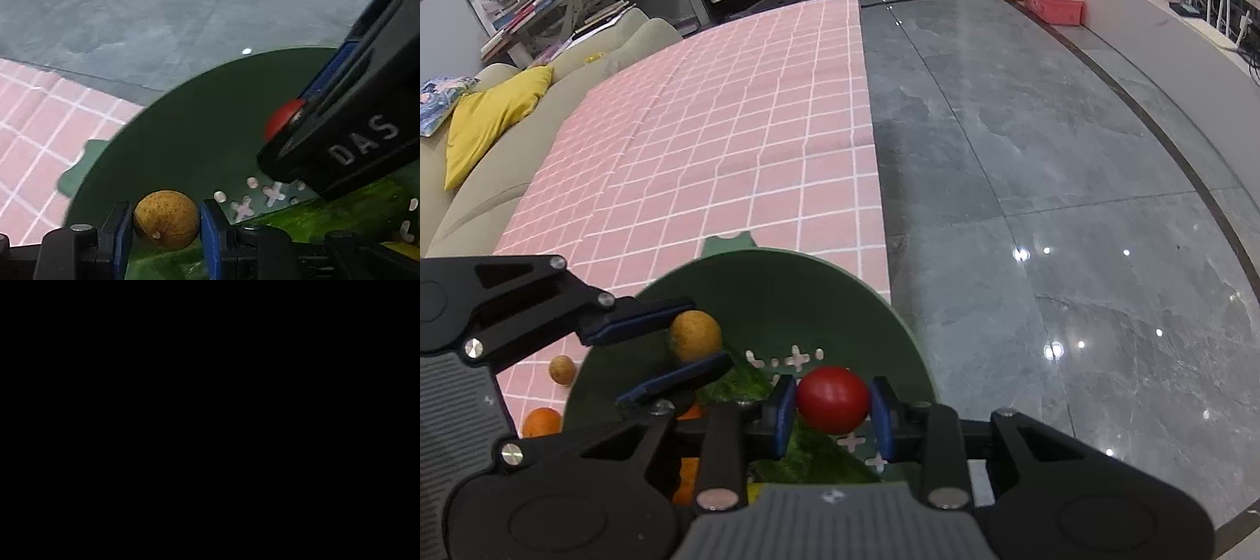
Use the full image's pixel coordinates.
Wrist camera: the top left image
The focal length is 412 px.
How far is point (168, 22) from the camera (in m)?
1.081
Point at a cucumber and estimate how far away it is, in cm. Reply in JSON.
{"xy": [349, 209], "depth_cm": 17.2}
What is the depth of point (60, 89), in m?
0.364
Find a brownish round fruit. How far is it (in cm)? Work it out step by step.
Position in the image: (167, 220)
Endpoints: (163, 190), (170, 251)
Apparent size = sqrt((170 - 163)**2 + (251 - 190)**2) = 61 px
Real size ~ 2.3 cm
Depth = focal length * real size / apparent size = 412 * 2.3 / 61 = 15.5 cm
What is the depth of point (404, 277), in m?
0.076
